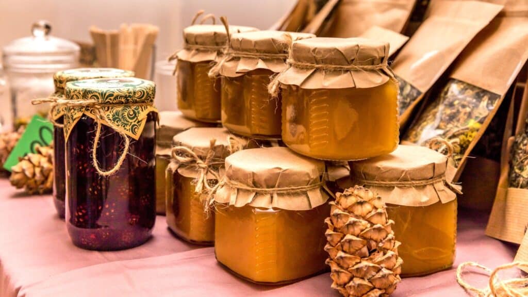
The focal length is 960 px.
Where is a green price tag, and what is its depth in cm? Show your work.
Position in the image: (31, 140)
Endpoints: (4, 168), (49, 121)
Size in the image = sqrt((49 - 4)^2 + (168 - 121)^2) = 65 px
True size: about 6.5 cm
Depth = focal length * true size / size in the image = 960 * 6.5 / 65 = 96.0 cm
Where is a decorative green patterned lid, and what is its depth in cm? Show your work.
Position in the image: (112, 91)
Endpoints: (64, 91), (155, 91)
Size in the image = 155 - 64 = 91 px
True size: about 7.0 cm
Depth = focal length * true size / size in the image = 960 * 7.0 / 91 = 73.8 cm
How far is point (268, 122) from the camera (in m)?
0.754
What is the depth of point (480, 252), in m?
0.772
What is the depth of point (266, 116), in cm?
75.2
